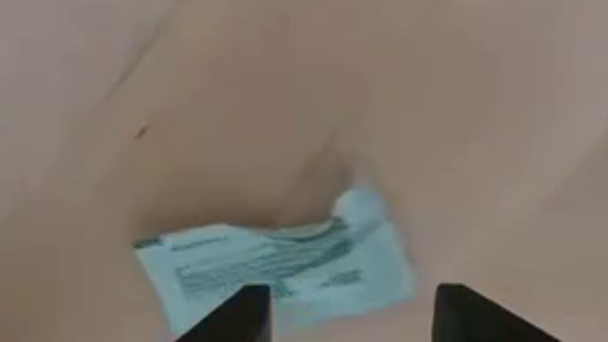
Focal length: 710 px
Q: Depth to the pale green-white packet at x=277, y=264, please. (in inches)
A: It's roughly 6.6 inches from the lens.
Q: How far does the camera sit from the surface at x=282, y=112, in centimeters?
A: 16.0 centimeters, roughly.
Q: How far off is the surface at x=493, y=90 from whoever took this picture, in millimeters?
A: About 161 millimeters from the camera.
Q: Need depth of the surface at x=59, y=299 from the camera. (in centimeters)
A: It's 16.9 centimeters away.
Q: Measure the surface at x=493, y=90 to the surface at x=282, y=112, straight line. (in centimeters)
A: It's about 4.7 centimeters.
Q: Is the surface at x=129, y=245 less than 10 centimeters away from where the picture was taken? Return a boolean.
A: False
